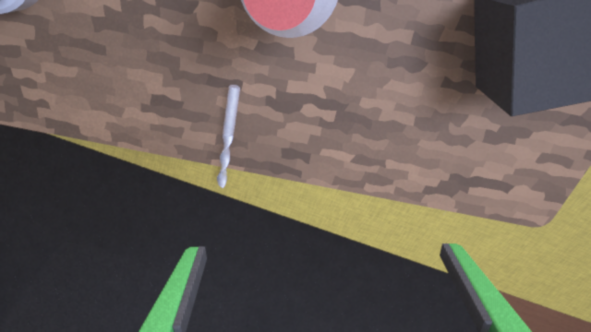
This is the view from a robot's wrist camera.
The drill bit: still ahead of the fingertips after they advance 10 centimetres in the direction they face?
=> yep
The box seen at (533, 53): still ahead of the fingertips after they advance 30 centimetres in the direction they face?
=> nope
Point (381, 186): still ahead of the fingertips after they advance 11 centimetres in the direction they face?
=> yep
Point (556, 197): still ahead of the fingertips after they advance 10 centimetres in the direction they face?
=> yep
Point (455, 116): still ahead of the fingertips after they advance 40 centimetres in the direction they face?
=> nope
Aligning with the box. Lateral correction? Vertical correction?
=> 14.2 centimetres to the right, 2.8 centimetres up
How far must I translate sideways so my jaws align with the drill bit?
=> 6.8 centimetres to the left
